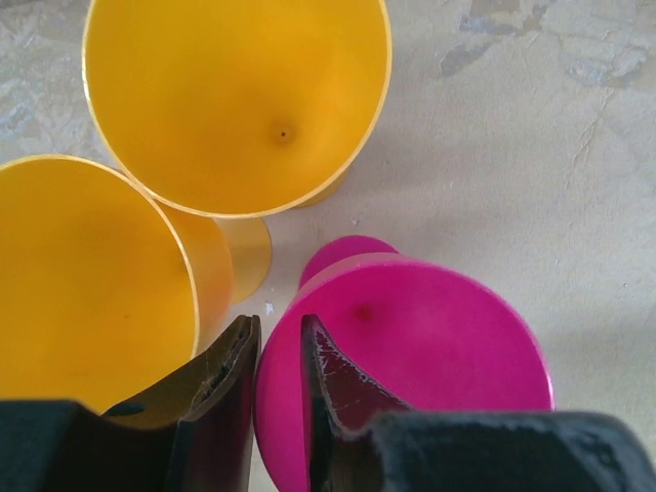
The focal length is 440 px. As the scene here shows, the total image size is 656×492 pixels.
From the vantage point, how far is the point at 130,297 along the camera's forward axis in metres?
0.200

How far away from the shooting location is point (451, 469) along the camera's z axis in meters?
0.030

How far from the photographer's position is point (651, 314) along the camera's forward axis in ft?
0.931

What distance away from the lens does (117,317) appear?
18.7cm

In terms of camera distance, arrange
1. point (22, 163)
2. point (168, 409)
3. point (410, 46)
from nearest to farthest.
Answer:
point (168, 409)
point (22, 163)
point (410, 46)

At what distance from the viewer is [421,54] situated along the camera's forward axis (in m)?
0.273

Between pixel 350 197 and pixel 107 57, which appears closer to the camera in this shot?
pixel 107 57

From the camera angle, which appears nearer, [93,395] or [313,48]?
[93,395]

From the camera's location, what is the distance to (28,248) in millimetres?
146

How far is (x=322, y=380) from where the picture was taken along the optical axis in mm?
88

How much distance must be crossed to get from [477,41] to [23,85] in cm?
29.1

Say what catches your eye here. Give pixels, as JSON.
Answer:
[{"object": "pink glass", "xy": [415, 350]}]

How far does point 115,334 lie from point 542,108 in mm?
268

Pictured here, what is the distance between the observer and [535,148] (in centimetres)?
27.6

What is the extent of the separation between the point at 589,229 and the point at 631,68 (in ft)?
0.322

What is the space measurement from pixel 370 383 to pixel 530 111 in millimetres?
246

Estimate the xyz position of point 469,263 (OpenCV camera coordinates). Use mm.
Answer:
(89, 11, 282)

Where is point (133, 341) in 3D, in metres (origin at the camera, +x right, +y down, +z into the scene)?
(-0.082, 0.040, 0.180)
